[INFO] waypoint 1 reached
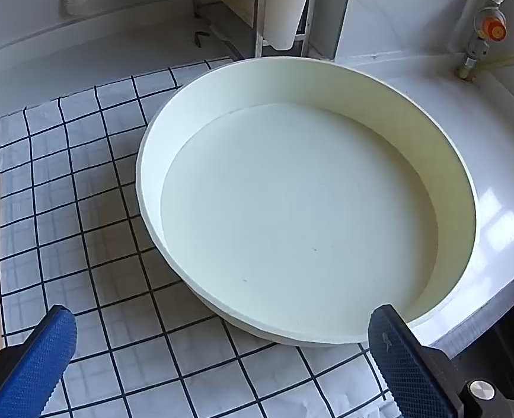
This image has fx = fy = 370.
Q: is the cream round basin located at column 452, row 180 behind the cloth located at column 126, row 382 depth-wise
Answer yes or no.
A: Yes.
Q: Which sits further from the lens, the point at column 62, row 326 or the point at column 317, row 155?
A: The point at column 317, row 155.
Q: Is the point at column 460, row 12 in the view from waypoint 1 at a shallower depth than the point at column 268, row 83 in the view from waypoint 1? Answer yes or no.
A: No.
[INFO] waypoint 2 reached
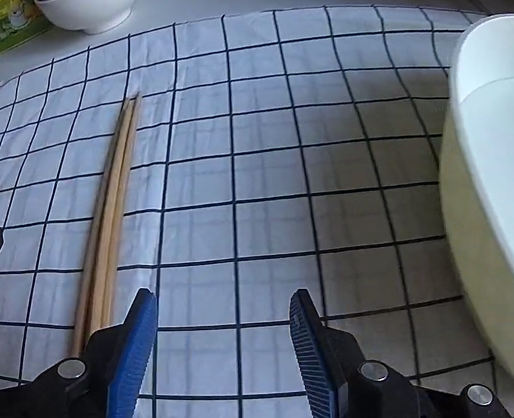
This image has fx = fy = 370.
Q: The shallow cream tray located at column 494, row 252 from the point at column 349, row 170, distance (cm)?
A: 12.5 cm.
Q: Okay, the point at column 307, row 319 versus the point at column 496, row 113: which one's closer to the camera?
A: The point at column 307, row 319.
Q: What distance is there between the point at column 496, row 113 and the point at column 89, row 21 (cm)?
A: 40.9 cm.
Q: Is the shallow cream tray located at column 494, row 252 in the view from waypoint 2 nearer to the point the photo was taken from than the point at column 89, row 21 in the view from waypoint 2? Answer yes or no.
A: Yes.
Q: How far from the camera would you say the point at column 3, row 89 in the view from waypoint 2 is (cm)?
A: 32.8 cm.
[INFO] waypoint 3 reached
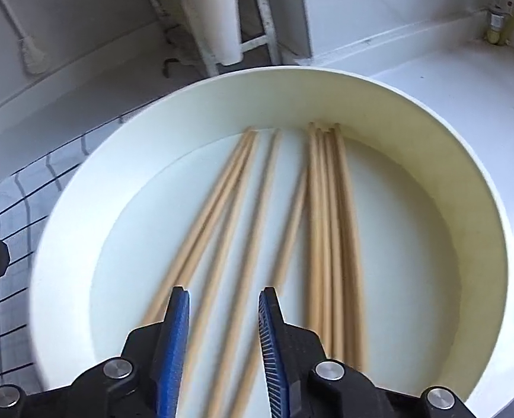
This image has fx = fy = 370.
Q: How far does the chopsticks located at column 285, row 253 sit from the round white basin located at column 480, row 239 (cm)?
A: 12.7 cm.
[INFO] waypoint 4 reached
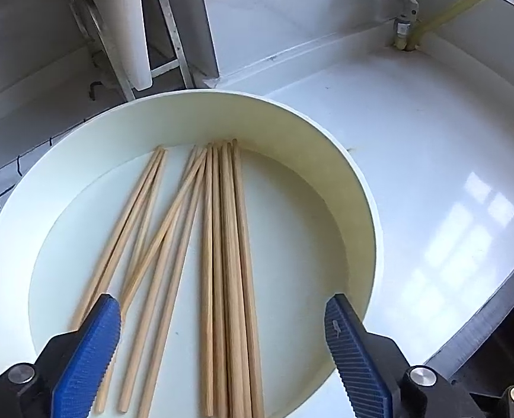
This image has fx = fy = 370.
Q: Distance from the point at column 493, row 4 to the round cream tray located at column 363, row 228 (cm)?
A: 35.7 cm.
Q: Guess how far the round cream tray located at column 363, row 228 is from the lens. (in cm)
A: 23.4 cm.
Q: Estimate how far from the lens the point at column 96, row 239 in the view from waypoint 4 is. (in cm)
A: 29.1 cm.
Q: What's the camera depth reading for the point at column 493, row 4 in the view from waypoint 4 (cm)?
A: 32.6 cm.
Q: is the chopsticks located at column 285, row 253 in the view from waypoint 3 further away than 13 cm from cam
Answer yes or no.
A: Yes.
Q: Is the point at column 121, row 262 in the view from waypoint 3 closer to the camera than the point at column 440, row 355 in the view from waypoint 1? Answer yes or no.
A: No.
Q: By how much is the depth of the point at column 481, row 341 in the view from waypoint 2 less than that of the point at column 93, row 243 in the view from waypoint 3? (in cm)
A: 9.7 cm.
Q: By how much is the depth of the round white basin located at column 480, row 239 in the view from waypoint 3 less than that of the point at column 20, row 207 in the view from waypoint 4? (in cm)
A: 7.6 cm.
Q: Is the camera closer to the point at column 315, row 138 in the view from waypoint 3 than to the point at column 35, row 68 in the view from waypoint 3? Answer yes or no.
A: Yes.
